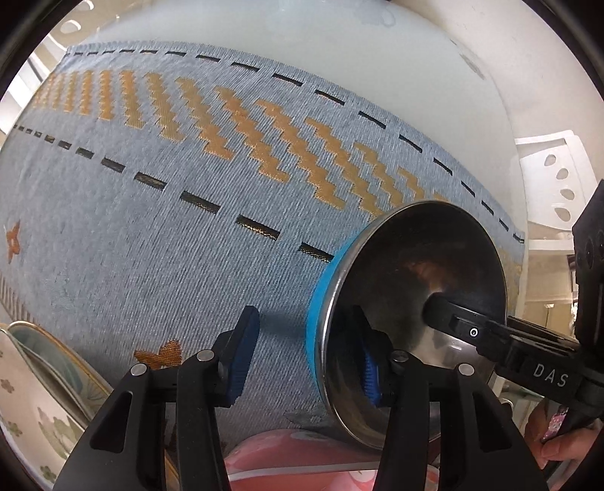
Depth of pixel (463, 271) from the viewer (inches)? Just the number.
5.5
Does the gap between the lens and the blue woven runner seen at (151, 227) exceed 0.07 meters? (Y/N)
Y
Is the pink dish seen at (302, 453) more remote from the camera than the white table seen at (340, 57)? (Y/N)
N
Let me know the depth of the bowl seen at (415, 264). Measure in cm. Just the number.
14.6
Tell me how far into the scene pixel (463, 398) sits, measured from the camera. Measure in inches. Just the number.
2.0
